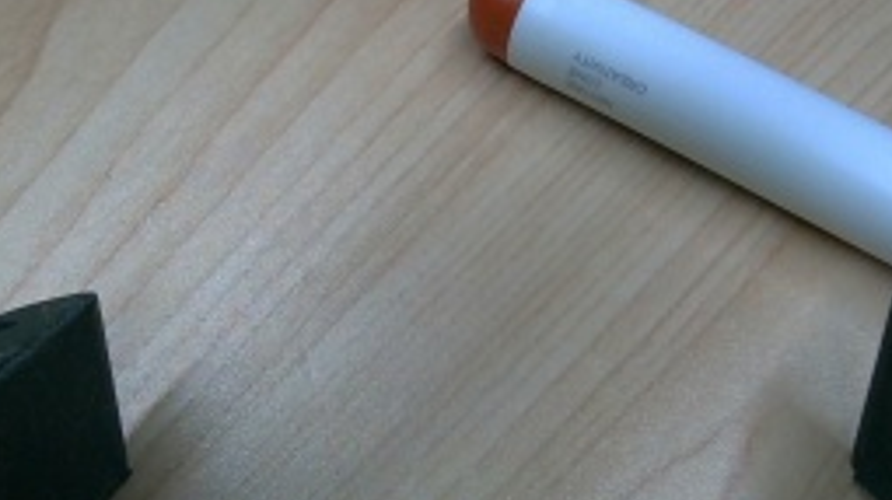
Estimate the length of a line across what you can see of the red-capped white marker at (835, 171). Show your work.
Real span ≈ 1.5 cm
Edges: (812, 223), (862, 115)
Apparent span = √((862 − 812)² + (223 − 115)²) = 119 px
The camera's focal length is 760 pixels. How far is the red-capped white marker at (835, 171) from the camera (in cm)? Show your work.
Depth = focal length × real span ÷ apparent span = 760 × 1.5 ÷ 119 = 9.6 cm
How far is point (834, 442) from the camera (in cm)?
9.6
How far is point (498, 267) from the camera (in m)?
0.10
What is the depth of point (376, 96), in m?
0.12
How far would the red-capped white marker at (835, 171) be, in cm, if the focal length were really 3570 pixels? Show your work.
Depth = focal length × real span ÷ apparent span = 3570 × 1.5 ÷ 119 = 45.0 cm
